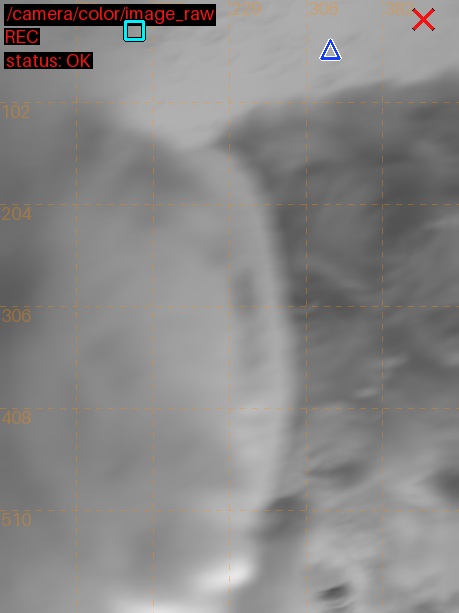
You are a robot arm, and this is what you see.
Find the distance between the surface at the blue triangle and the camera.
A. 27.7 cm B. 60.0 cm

A

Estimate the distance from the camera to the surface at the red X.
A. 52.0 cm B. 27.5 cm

B

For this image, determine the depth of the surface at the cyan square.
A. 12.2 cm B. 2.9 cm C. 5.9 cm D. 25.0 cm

D

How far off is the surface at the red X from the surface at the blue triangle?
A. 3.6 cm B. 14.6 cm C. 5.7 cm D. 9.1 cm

A

